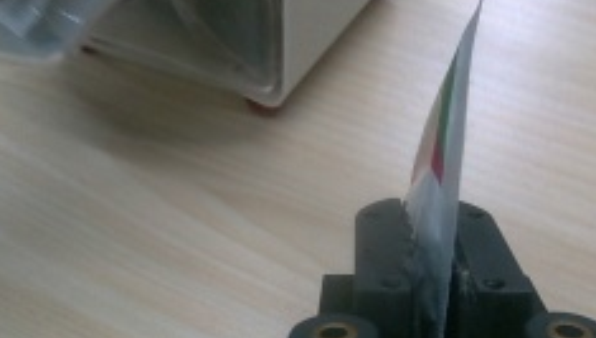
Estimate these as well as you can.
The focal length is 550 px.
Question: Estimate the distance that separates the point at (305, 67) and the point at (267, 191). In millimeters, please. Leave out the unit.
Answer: 53

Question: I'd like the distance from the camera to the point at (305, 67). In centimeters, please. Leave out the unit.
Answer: 22.4

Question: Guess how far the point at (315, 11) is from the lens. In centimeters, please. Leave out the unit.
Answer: 21.2

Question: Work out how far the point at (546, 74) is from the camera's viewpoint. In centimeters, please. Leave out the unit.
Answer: 26.8

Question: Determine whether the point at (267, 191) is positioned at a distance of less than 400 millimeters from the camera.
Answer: Yes.

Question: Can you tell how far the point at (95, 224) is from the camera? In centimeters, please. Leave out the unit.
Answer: 19.9

